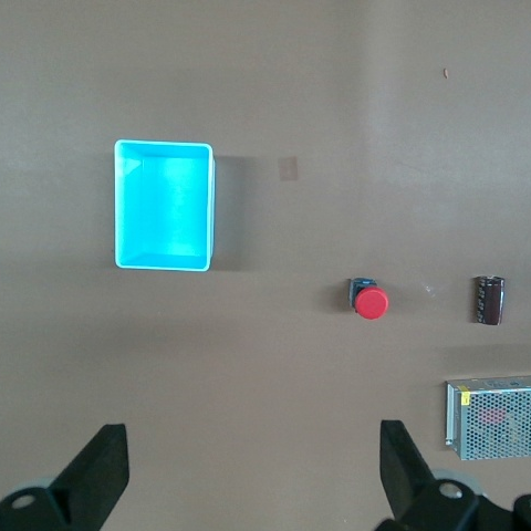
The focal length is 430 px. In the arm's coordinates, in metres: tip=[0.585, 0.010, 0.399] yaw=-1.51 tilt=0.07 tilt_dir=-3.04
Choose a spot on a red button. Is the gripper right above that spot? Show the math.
Red button: at (372, 299)
Going straight down, the gripper lands at: (274, 269)
Gap right in the picture ~ 0.114 m
Gap up in the picture ~ -0.026 m
Picture right, in the arm's axes = (cos(yaw), sin(yaw)) = (cos(-1.51), sin(-1.51)) = (0.061, -0.998)
Picture up, in the arm's axes = (-sin(yaw), cos(yaw)) = (0.998, 0.061)
Move = gap right * picture right + gap up * picture up = 0.114 * (0.061, -0.998) + (-0.026) * (0.998, 0.061) = (-0.019, -0.115) m
Target = tip + move = (0.585, 0.010) + (-0.019, -0.115) = (0.566, -0.105) m
Distance to move = sqrt((-0.019)**2 + (-0.115)**2) = 0.117 m
Lined up (within 0.02 m)? 0.117 >= 0.02, so no
